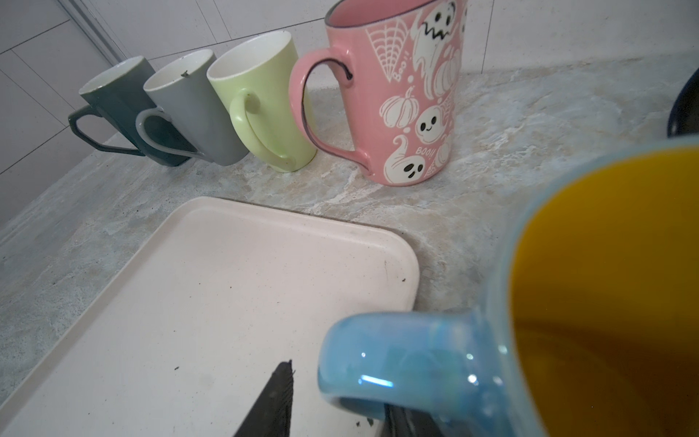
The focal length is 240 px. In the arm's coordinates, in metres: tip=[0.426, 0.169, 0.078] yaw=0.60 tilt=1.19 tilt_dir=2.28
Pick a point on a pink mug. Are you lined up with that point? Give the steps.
Pink mug: pixel (391, 56)
Spot straight below the gripper: (361, 402)
Gap right in the picture ≈ 0.048 m
Gap up in the picture ≈ 0.141 m
Picture right, in the arm's axes = (cos(yaw), sin(yaw)) = (cos(0.60), sin(0.60)) = (0.825, 0.565)
Picture up, in the arm's axes = (-sin(yaw), cos(yaw)) = (-0.565, 0.825)
Move = gap right * picture right + gap up * picture up = 0.048 * (0.825, 0.565) + 0.141 * (-0.565, 0.825) = (-0.040, 0.143) m
New position = tip + move = (0.426, 0.169) + (-0.040, 0.143) = (0.386, 0.312) m
Distance to move = sqrt((-0.040)^2 + 0.143^2) = 0.148 m
Lined up (within 0.02 m)? 0.148 >= 0.02, so no
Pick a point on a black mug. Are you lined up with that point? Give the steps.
Black mug: pixel (115, 94)
Spot straight below the gripper: (361, 402)
Gap right in the picture ≈ -0.244 m
Gap up in the picture ≈ 0.279 m
Picture right, in the arm's axes = (cos(yaw), sin(yaw)) = (cos(0.60), sin(0.60)) = (0.825, 0.565)
Picture up, in the arm's axes = (-sin(yaw), cos(yaw)) = (-0.565, 0.825)
Move = gap right * picture right + gap up * picture up = -0.244 * (0.825, 0.565) + 0.279 * (-0.565, 0.825) = (-0.359, 0.092) m
New position = tip + move = (0.426, 0.169) + (-0.359, 0.092) = (0.067, 0.261) m
Distance to move = sqrt((-0.359)^2 + 0.092^2) = 0.371 m
Lined up (within 0.02 m)? 0.371 >= 0.02, so no
